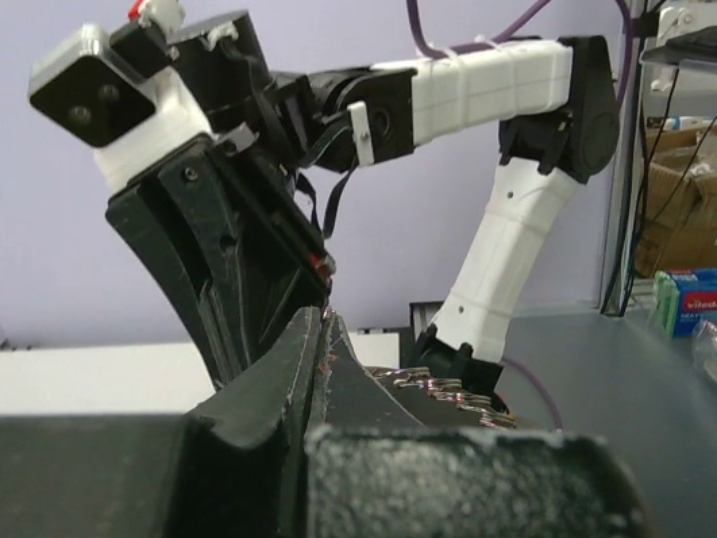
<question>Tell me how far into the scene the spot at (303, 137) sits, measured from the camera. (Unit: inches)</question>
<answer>The camera sees the spot at (303, 137) at a depth of 12.4 inches.</answer>
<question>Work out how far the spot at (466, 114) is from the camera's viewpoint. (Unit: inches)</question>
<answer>The spot at (466, 114) is at a depth of 15.6 inches.</answer>
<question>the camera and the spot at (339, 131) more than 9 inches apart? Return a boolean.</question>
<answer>True</answer>
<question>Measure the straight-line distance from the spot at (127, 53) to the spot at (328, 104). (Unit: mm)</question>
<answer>A straight line from the spot at (127, 53) to the spot at (328, 104) would be 130 millimeters long.</answer>
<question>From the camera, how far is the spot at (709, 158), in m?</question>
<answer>Seen from the camera, the spot at (709, 158) lies at a depth of 0.830 meters.</answer>
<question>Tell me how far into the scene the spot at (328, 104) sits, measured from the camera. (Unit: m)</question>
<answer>The spot at (328, 104) lies at roughly 0.325 meters from the camera.</answer>
